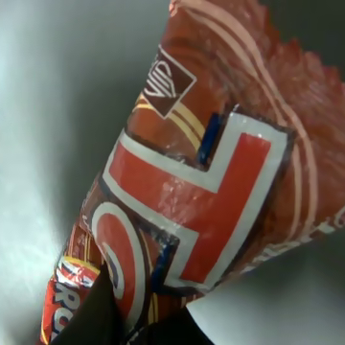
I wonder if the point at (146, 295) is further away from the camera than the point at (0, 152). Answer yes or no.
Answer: No.
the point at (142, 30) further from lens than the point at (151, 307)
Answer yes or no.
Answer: Yes.
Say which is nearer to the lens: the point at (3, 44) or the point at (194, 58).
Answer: The point at (194, 58).
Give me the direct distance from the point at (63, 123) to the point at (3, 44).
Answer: 3.7 centimeters.
